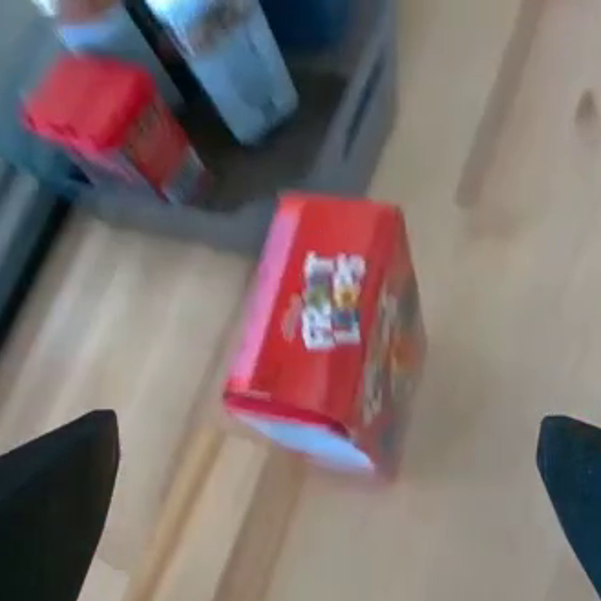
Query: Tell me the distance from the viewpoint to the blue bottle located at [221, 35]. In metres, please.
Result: I'd say 0.272 m.
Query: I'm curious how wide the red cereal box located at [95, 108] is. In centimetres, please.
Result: Just about 5.0 cm.
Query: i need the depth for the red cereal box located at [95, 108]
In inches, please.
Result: Around 10.9 in.
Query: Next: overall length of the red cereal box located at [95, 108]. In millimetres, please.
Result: Roughly 83 mm at its longest.
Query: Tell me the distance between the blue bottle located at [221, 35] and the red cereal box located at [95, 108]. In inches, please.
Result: Approximately 2.7 in.
